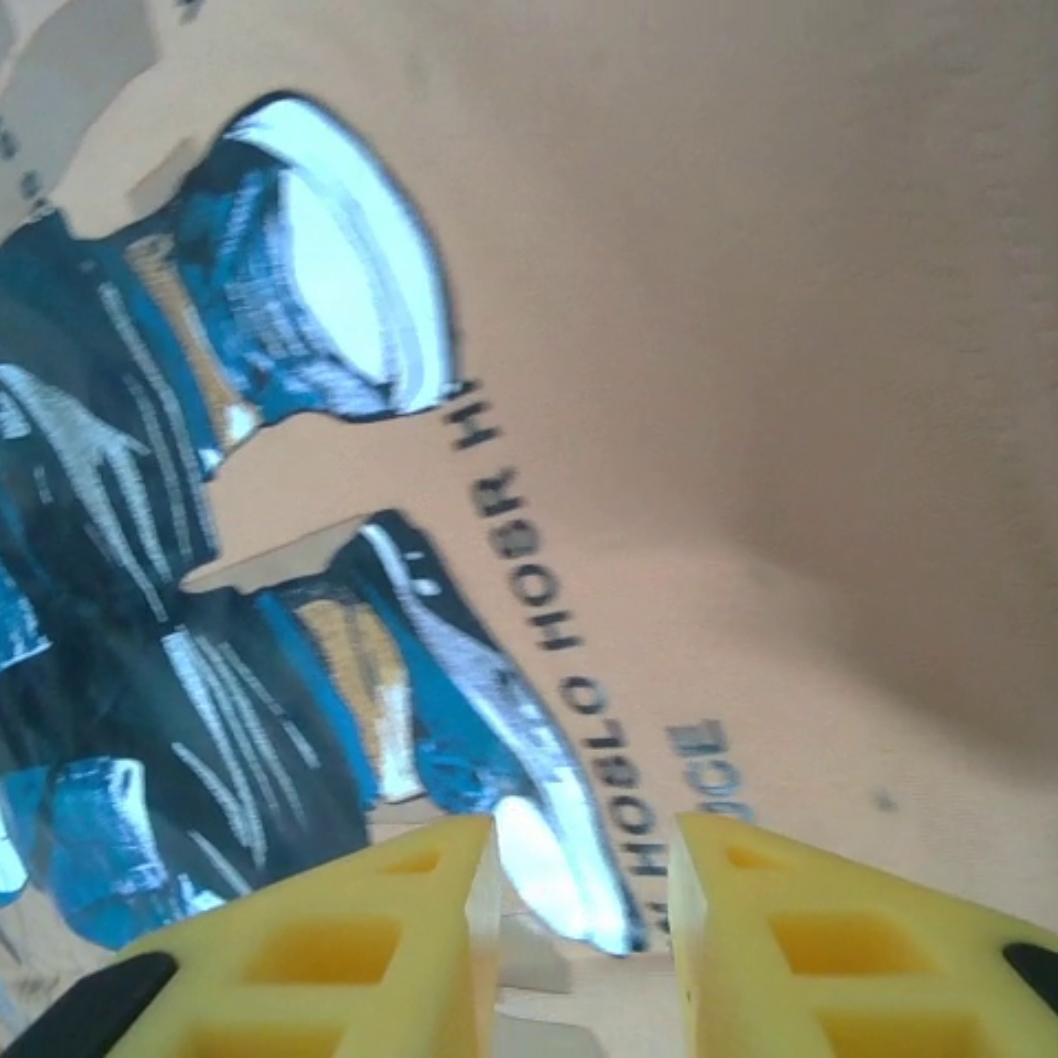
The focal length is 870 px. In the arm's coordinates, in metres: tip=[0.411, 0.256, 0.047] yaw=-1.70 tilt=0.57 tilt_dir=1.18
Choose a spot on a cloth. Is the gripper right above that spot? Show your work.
Cloth: at (862, 441)
Where the gripper would land: (704, 721)
Gap right in the picture ≈ 0.018 m
Gap up in the picture ≈ 0.042 m
Picture right, in the arm's axes = (cos(yaw), sin(yaw)) = (cos(-1.70), sin(-1.70)) = (-0.129, -0.992)
Picture up, in the arm's axes = (-sin(yaw), cos(yaw)) = (0.992, -0.129)
Move = gap right × picture right + gap up × picture up = 0.018 × (-0.129, -0.992) + 0.042 × (0.992, -0.129) = (0.039, -0.023) m
New position = tip + move = (0.411, 0.256) + (0.039, -0.023) = (0.450, 0.233) m
Length of the move = √(0.039² + (-0.023)²) = 0.045 m
Lined up (within 0.02 m)? 0.045 ≥ 0.02, so no
